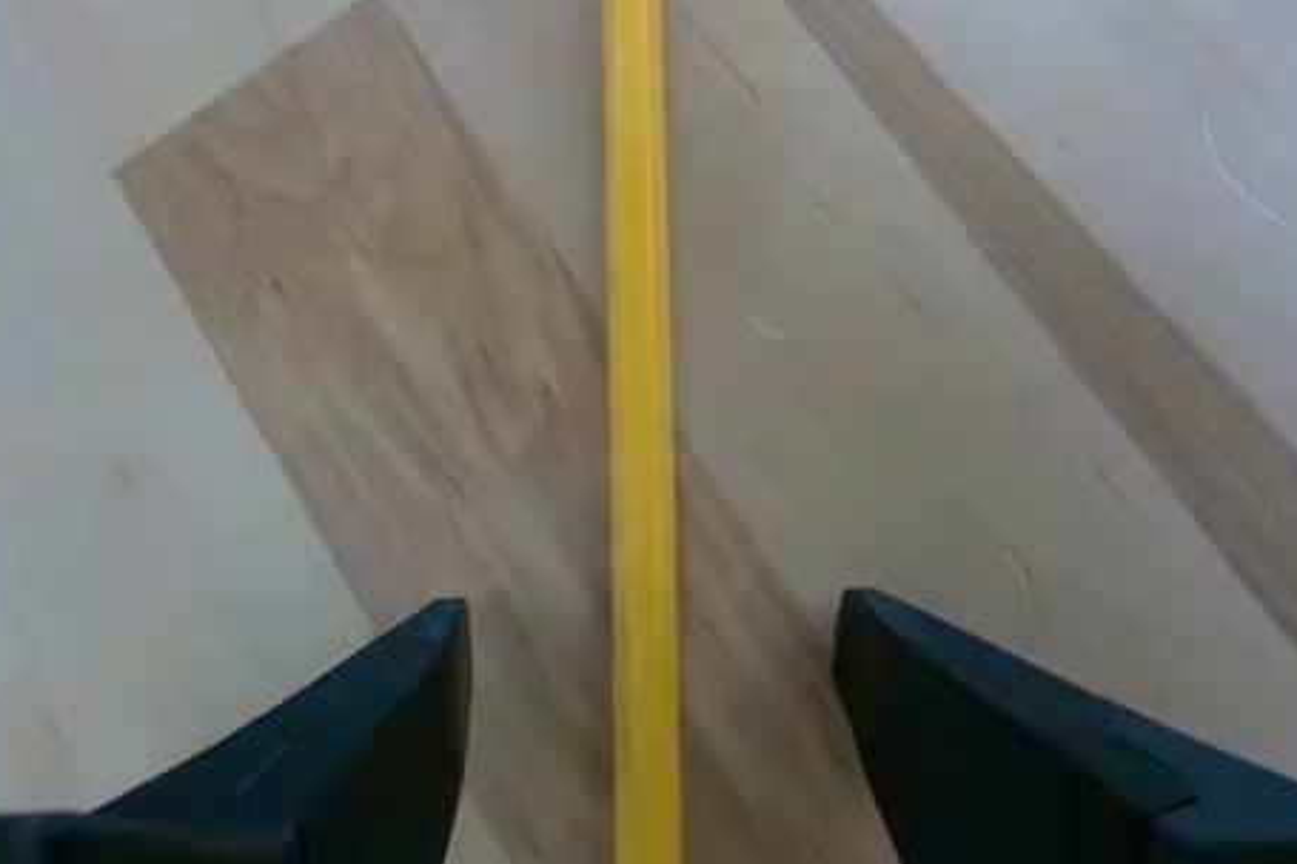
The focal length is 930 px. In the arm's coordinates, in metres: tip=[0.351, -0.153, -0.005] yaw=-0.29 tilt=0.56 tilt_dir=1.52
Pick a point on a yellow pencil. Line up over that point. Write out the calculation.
Yellow pencil: at (648, 711)
Spot straight below the gripper: (650, 635)
Error right in the picture: about 0.000 m
Error up in the picture: about -0.008 m
Picture right, in the arm's axes = (cos(yaw), sin(yaw)) = (cos(-0.29), sin(-0.29)) = (0.958, -0.286)
Picture up, in the arm's axes = (-sin(yaw), cos(yaw)) = (0.286, 0.958)
Move = error right * picture right + error up * picture up = 0.000 * (0.958, -0.286) + (-0.008) * (0.286, 0.958) = (-0.002, -0.008) m
Goal = tip + move = (0.351, -0.153) + (-0.002, -0.008) = (0.349, -0.161) m
Length of the move = sqrt((-0.002)^2 + (-0.008)^2) = 0.008 m
Lined up before moving (within 0.02 m)? 0.008 < 0.02, so yes
